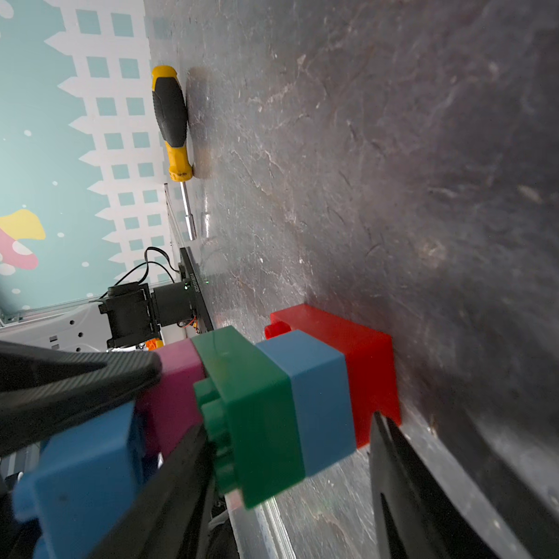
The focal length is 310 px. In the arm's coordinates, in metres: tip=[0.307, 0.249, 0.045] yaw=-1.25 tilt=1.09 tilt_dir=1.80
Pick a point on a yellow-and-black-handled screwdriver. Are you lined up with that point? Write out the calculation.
Yellow-and-black-handled screwdriver: pixel (171, 120)
Going straight down, the gripper lands at: (289, 448)
Error right in the picture ≈ -0.309 m
Error up in the picture ≈ 0.093 m
Picture right, in the arm's axes = (cos(yaw), sin(yaw)) = (cos(-1.25), sin(-1.25)) = (0.315, -0.949)
Picture up, in the arm's axes = (-sin(yaw), cos(yaw)) = (0.949, 0.315)
Move = error right × picture right + error up × picture up = -0.309 × (0.315, -0.949) + 0.093 × (0.949, 0.315) = (-0.009, 0.323) m
New position = tip + move = (0.307, 0.249) + (-0.009, 0.323) = (0.298, 0.572) m
Length of the move = √((-0.009)² + 0.323²) = 0.323 m
Lined up (within 0.02 m)? 0.323 ≥ 0.02, so no
